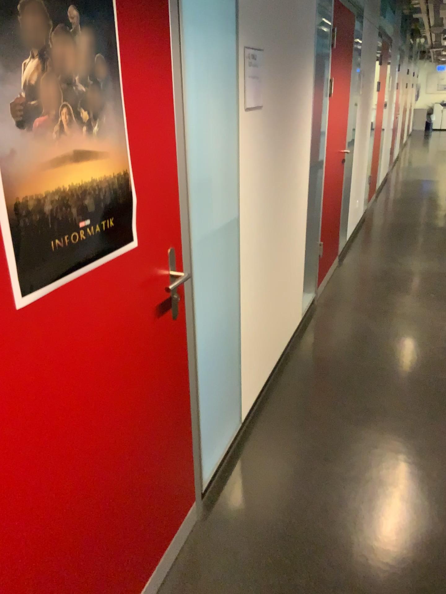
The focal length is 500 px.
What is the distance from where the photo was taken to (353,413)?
2.57 metres

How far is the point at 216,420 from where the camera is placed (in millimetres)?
2107

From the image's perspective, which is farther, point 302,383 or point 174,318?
point 302,383

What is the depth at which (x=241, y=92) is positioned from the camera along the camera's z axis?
195 centimetres

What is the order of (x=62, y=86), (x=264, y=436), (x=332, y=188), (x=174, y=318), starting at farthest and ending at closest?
(x=332, y=188), (x=264, y=436), (x=174, y=318), (x=62, y=86)

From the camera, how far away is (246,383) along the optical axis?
2.44 m

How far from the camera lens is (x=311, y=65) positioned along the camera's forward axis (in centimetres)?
288

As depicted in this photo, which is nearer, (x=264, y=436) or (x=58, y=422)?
(x=58, y=422)

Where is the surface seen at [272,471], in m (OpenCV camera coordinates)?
(0.22, 0.80, 2.19)

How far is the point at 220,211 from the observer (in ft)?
6.23

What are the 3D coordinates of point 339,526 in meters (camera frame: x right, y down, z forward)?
(0.45, 0.91, 1.90)

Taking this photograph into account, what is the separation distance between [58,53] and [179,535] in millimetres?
1616

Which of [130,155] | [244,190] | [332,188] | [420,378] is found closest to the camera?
[130,155]

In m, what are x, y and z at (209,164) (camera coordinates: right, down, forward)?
(-0.05, -0.44, 1.74)

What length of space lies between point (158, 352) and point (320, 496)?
1.04 m

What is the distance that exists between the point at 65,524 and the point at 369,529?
1.23 meters

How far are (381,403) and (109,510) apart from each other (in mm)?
1741

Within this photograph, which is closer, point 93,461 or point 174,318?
point 93,461

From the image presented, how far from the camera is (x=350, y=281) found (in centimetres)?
439

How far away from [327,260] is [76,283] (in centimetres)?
360

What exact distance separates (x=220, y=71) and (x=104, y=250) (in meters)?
0.93

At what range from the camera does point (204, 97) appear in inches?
63.9

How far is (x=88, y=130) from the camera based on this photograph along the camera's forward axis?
1.03m
